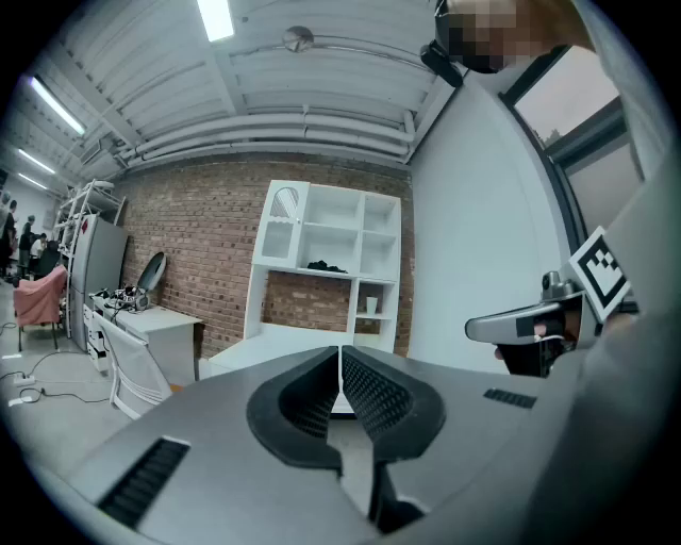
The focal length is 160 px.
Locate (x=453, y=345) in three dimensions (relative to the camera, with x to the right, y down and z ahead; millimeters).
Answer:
(742, 490, 853)

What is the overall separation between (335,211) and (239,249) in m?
0.909

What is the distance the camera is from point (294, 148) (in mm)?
1448

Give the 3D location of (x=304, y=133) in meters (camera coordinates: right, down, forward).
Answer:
(-0.313, -1.255, 1.202)

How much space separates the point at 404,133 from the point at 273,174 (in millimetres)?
1294

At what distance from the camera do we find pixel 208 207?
1.296m

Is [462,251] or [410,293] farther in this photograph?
[410,293]

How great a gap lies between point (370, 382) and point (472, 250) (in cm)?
109.8

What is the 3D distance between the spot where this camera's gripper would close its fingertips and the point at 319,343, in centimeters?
111.0

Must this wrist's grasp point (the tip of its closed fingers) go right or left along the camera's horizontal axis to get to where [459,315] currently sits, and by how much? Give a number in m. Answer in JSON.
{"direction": "right", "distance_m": 0.754}

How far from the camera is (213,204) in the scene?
130.5 cm

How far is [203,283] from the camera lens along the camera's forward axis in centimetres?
120.6

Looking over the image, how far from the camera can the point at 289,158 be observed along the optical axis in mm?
1466

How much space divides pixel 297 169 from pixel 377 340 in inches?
68.97

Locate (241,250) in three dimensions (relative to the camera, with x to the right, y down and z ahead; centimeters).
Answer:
(-86.2, -16.8, 128.6)

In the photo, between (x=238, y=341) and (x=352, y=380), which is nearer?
(x=352, y=380)

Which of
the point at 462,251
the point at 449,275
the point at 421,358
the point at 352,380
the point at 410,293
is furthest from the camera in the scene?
the point at 410,293

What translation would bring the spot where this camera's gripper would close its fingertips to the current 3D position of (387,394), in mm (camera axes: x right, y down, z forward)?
(14, 2, -51)

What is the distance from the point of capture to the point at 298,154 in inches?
58.38

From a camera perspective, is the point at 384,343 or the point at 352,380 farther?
the point at 384,343

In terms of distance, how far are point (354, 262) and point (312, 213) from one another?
1.900ft

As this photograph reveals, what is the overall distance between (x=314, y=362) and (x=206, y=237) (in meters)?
1.742

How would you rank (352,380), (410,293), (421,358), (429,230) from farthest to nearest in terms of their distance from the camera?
(410,293) → (429,230) → (421,358) → (352,380)

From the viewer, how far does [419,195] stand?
1.430 meters

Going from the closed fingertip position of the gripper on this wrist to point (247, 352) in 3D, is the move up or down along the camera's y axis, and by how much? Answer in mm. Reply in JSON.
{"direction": "down", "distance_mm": 403}

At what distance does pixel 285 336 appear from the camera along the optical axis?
113.9 cm

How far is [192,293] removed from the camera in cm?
117.8
